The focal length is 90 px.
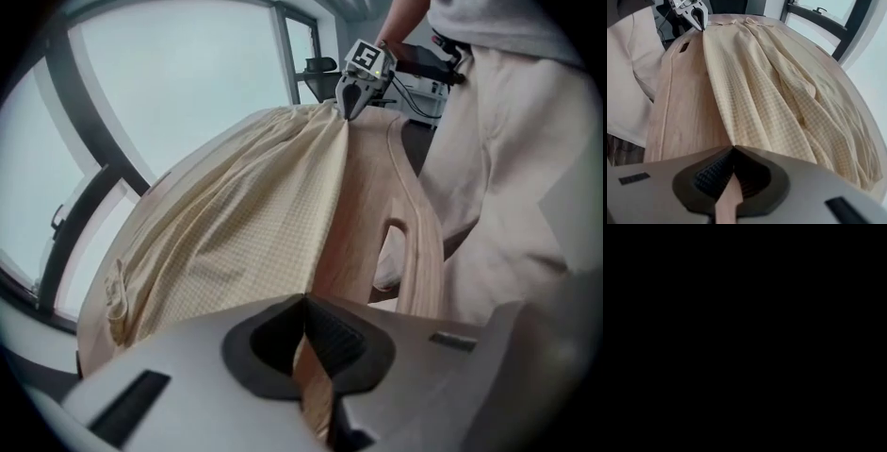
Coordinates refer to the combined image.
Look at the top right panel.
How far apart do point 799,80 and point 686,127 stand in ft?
0.719

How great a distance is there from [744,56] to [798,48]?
0.285 metres

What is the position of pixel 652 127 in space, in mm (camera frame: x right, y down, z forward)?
(-156, 33, 113)

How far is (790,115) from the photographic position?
145 mm

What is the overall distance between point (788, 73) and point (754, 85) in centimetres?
8.4

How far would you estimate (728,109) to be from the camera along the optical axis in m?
0.144

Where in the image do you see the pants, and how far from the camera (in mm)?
[784, 90], 174 mm

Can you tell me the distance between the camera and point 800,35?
0.468 m

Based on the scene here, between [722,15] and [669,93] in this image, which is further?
[722,15]

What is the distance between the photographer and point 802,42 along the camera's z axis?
1.283 ft

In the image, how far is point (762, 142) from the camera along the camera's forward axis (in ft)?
0.422

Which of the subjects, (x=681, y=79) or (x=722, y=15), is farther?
(x=722, y=15)

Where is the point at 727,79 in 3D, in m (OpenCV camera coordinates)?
(-0.038, -0.064, 0.174)

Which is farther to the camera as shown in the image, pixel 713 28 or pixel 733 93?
pixel 713 28

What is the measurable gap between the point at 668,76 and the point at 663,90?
0.044 metres

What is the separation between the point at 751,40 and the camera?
0.782 ft

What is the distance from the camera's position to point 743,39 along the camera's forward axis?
0.246 metres

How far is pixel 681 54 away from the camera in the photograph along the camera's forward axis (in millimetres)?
210
